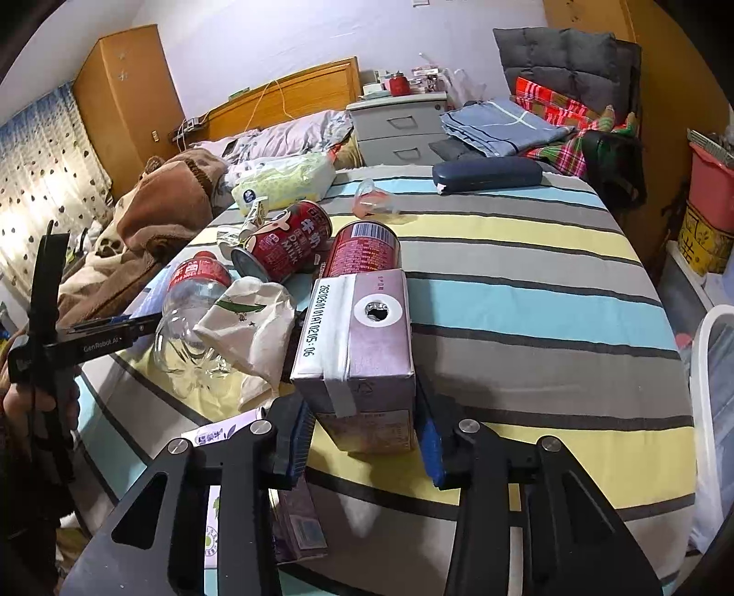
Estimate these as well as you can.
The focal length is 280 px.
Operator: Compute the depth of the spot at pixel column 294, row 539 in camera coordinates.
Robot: 7.0 cm
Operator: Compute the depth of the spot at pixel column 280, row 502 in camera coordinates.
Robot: 8.1 cm
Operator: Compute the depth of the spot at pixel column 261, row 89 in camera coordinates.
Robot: 122.4 cm
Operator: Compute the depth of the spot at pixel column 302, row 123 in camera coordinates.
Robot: 106.8 cm
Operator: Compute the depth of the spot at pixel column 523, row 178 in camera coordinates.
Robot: 27.7 cm
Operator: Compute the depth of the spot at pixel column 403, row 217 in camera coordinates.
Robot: 27.6 cm
